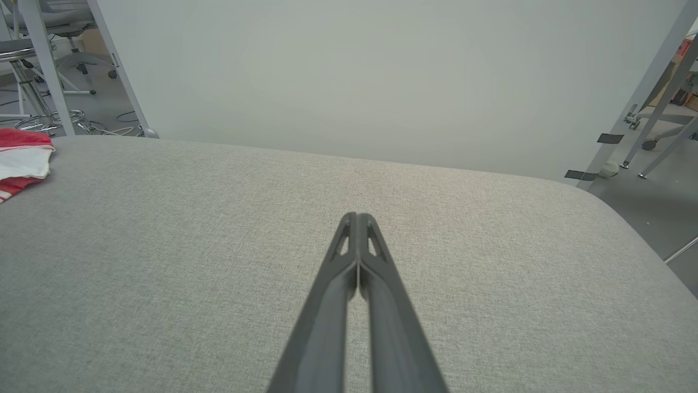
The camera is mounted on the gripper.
Between the spot at pixel (444, 362) and the spot at pixel (112, 229), the object deeper in the scene is the spot at pixel (112, 229).
From where the picture was taken, the spot at pixel (117, 90) is about 1.935 m away.
Looking through the camera, the spot at pixel (612, 355) is about 0.208 m away.
The direct distance between the spot at pixel (530, 266) and the spot at pixel (444, 362) works out to 0.152 m.
